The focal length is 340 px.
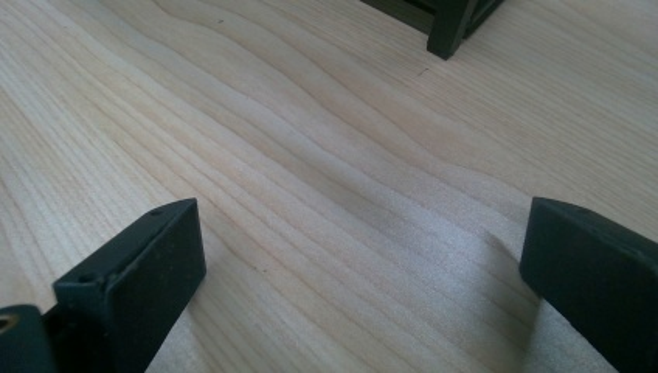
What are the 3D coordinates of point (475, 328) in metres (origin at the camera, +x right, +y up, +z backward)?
(0.037, -0.035, -0.085)

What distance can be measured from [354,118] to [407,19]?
0.177ft

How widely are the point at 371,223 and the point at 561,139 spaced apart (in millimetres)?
71

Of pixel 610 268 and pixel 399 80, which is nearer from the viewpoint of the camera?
pixel 610 268

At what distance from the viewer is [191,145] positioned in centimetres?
11.0

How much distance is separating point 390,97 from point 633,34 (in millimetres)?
104

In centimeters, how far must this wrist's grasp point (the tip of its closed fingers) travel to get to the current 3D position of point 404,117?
3.6

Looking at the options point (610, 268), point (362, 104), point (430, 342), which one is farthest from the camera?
point (362, 104)

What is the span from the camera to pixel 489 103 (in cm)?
11.7

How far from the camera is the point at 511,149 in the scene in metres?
0.11

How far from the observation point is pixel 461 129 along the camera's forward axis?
0.369ft

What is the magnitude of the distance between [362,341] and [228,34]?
0.395ft

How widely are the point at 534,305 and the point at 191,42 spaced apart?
0.477 feet

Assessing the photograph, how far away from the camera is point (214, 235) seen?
97mm

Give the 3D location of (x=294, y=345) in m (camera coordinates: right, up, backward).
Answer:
(-0.008, -0.039, -0.083)

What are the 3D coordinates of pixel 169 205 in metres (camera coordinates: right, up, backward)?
(-0.036, -0.004, -0.076)

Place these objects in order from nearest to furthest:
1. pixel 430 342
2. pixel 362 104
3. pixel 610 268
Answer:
pixel 610 268 → pixel 430 342 → pixel 362 104

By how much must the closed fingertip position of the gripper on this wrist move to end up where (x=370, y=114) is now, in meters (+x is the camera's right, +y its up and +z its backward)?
(0.005, 0.033, -0.003)

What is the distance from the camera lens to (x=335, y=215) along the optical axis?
99 mm

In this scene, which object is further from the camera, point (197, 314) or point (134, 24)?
point (134, 24)

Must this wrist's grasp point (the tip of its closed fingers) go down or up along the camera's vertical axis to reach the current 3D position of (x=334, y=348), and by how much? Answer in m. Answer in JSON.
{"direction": "down", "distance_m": 0.031}

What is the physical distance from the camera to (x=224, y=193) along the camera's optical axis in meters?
0.10

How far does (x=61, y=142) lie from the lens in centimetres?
11.1

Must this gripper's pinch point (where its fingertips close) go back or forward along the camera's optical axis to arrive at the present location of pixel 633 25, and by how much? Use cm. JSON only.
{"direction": "forward", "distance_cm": 2.3}

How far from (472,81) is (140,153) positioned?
11.7 centimetres

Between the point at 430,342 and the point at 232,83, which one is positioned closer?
the point at 430,342

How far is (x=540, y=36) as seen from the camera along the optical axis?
0.13 meters
